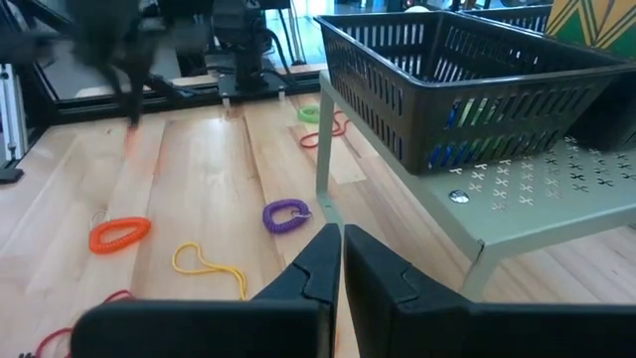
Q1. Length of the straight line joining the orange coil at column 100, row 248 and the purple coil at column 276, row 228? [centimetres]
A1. Approximately 18.0 centimetres.

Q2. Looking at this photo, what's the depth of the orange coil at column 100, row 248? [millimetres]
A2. The depth is 327 millimetres.

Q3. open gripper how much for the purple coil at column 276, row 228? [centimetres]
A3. 5.3 centimetres or so.

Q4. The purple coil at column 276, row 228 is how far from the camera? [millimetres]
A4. Maybe 344 millimetres.

